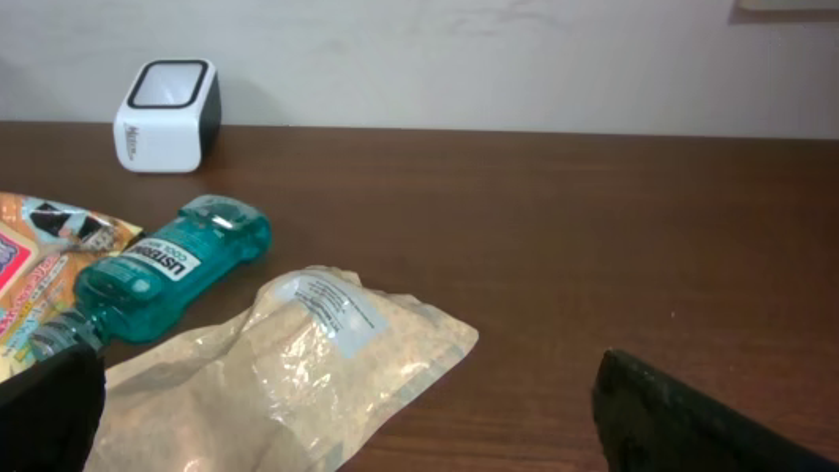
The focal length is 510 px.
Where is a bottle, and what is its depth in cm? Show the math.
Location: (138, 288)
Edge pixels: (35, 357), (261, 215)
Size in pixels = √((261 - 35)² + (357 - 215)²) = 267 px
Real size ≈ 17.2 cm
Distance = focal length · real size / size in pixels = 510 · 17.2 / 267 = 32.9 cm
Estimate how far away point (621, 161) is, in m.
0.54
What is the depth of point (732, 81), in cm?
55.2
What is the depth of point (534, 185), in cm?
50.0
